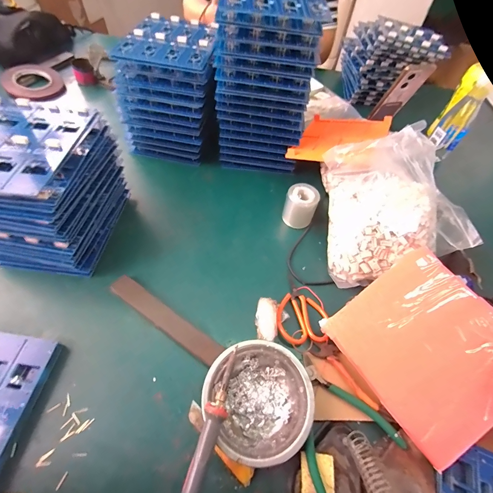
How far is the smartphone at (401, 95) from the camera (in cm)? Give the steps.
Edge pixels: (425, 63), (375, 120)
True size across the line of sight ~ 17.7 cm
Apparent size = sqrt((425 - 375)**2 + (120 - 63)**2) = 76 px
Focal length ~ 280 px
Distance = focal length * true size / apparent size = 280 * 17.7 / 76 = 65.2 cm
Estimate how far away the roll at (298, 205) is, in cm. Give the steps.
Edge pixels: (308, 184), (290, 227)
True size across the line of sight ~ 8.8 cm
Apparent size = sqrt((308 - 290)**2 + (227 - 184)**2) = 47 px
Distance = focal length * true size / apparent size = 280 * 8.8 / 47 = 52.4 cm
